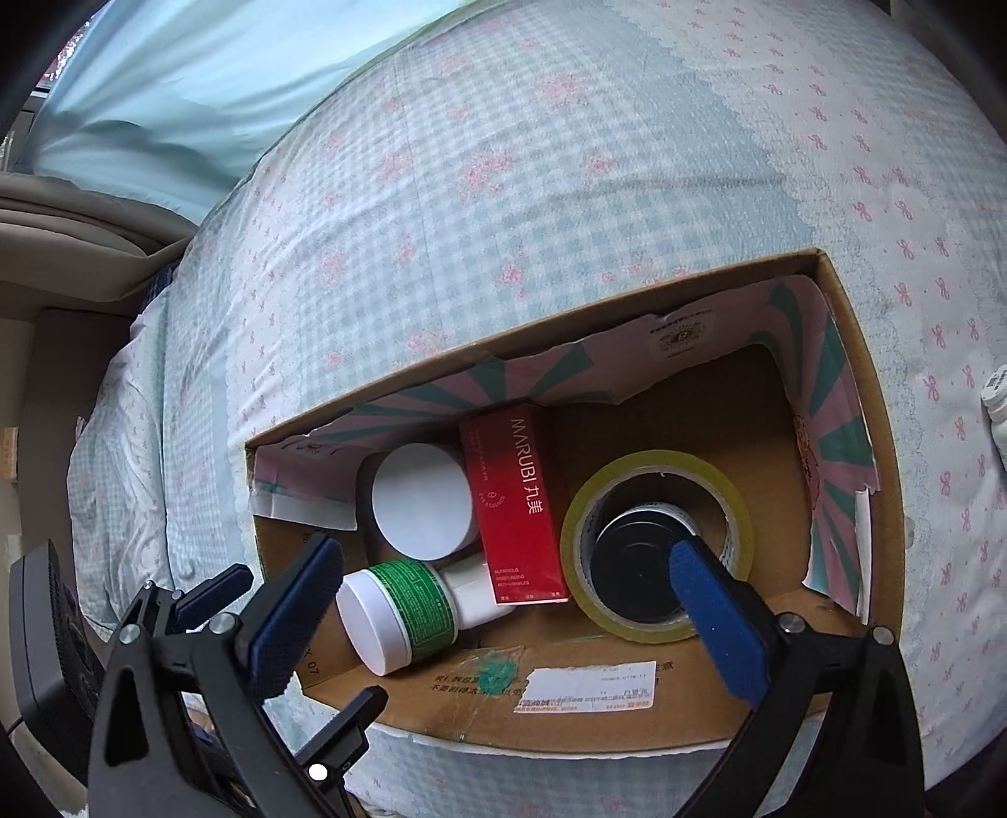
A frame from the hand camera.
> Toward the white-lidded jar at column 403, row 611: must the yellow tape roll shift left or right in the frame?
left
> Which direction on screen, down or up, brings the red carton at column 501, row 452 to the white-lidded jar?
down
> To head to the box at column 442, row 697, should the red carton at column 501, row 452 move down or up in the image?
down
> The yellow tape roll doesn't move. Which direction in the frame, up or down, does the box at column 442, row 697 have to travel to reach it?
up
